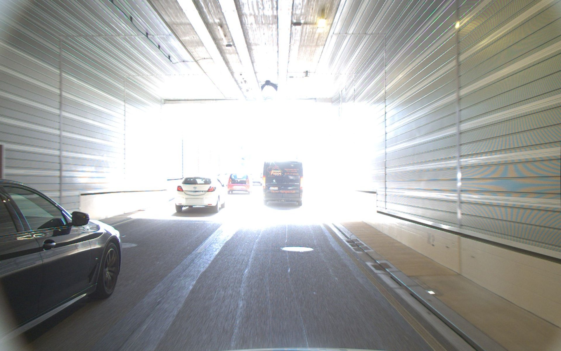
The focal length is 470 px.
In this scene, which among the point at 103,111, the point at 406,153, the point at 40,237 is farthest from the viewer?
the point at 103,111

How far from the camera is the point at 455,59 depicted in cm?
756

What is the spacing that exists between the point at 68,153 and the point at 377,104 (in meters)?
8.61

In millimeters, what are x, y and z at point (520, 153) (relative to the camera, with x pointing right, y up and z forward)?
(2782, 214, 5584)

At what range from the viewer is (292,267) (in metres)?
8.01

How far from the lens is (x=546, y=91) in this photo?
5059mm

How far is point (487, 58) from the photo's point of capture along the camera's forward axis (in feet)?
20.9

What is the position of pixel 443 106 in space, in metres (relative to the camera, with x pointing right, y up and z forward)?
(2.72, 1.09, 8.09)

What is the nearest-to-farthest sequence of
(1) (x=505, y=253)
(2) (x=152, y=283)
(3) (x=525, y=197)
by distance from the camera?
1. (3) (x=525, y=197)
2. (1) (x=505, y=253)
3. (2) (x=152, y=283)

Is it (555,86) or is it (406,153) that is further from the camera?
(406,153)

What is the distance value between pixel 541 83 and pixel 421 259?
4251mm

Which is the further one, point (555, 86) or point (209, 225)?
point (209, 225)

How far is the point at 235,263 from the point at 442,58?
16.1 ft

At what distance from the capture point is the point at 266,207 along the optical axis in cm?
2199

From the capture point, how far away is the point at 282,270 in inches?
304

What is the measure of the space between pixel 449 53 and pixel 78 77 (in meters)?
10.3

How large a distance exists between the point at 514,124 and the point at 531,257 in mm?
1514

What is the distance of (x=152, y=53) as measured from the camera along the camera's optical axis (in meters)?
14.2

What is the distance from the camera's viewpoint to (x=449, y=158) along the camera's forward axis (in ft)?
25.6

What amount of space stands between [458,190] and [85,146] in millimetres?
10680

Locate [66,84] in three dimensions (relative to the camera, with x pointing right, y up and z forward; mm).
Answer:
(-5821, 2222, 12570)

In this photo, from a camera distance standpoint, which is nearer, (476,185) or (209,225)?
(476,185)

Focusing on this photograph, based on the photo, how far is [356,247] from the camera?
1048 centimetres
